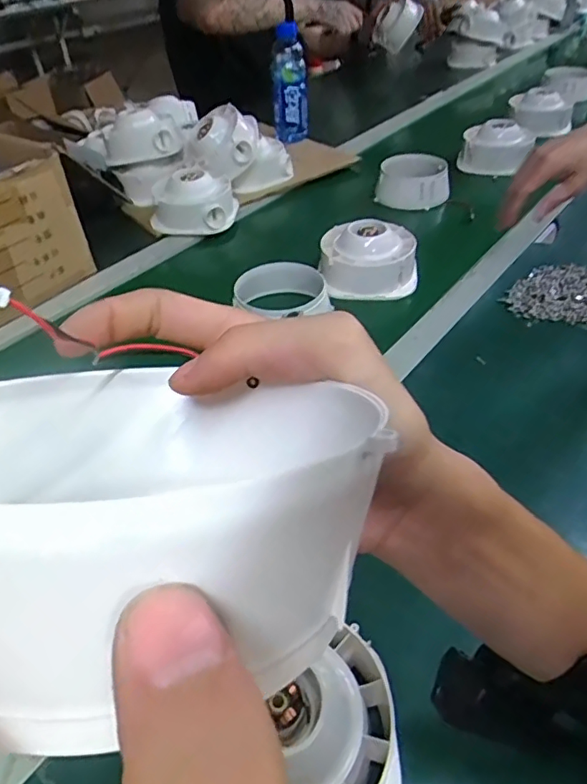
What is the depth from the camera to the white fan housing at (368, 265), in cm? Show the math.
Opposite edges: (319, 263), (416, 263)
Real size parallel to the image plane ~ 13.6 cm
Size in the image = 416 - 319 = 97 px
Focal length ~ 540 px
Depth = focal length * real size / size in the image = 540 * 13.6 / 97 = 75.7 cm
